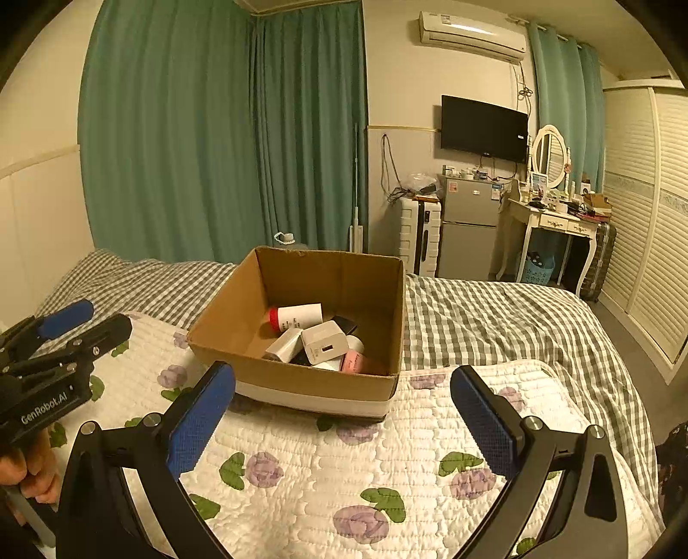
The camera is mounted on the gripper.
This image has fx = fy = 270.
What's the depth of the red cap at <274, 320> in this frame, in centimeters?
Around 37.5 cm.

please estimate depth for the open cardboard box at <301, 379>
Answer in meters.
Around 0.231 m.

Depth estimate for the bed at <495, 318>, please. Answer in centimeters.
Around 40.1 cm.

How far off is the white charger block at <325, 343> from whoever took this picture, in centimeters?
Around 30.0 cm.

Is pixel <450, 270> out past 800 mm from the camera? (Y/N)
Y.

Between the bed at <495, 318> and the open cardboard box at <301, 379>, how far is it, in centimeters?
Around 34.5 cm.

